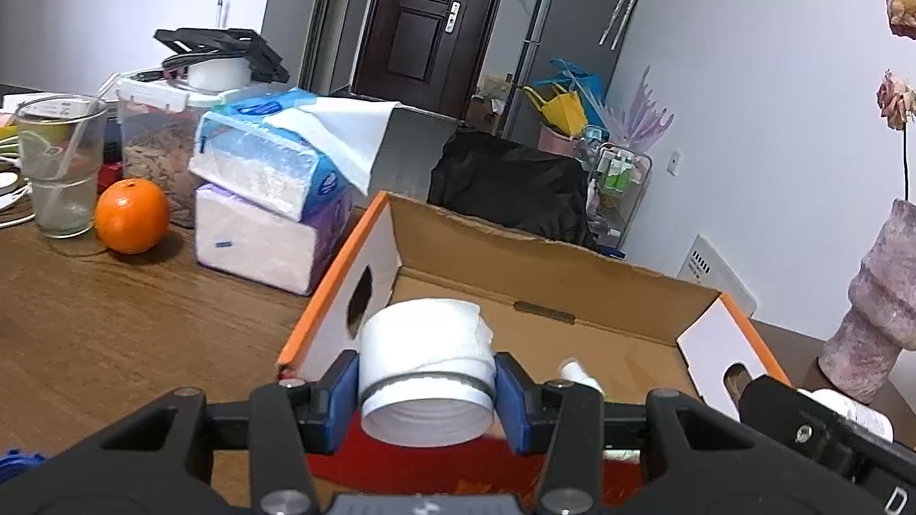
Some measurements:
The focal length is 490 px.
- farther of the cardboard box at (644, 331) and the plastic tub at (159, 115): The cardboard box.
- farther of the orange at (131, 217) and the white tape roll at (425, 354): The orange.
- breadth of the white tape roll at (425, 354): 0.04 m.
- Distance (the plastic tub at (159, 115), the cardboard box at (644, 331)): 0.46 m.
